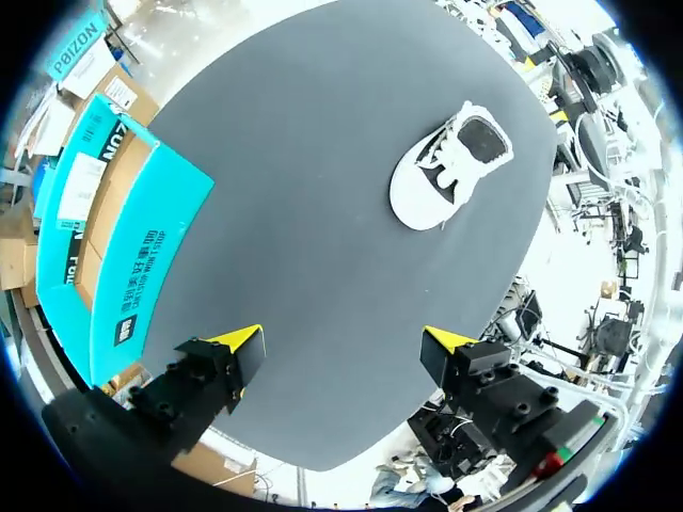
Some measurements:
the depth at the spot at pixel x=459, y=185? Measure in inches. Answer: Roughly 9.7 in from the viewpoint.
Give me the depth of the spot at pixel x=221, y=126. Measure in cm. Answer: The camera is 26.3 cm from the spot at pixel x=221, y=126.
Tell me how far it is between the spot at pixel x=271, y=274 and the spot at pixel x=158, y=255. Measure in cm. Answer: About 15.8 cm apart.
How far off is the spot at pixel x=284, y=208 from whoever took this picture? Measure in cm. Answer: About 28.4 cm from the camera.
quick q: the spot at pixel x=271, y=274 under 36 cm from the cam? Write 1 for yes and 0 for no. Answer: 1
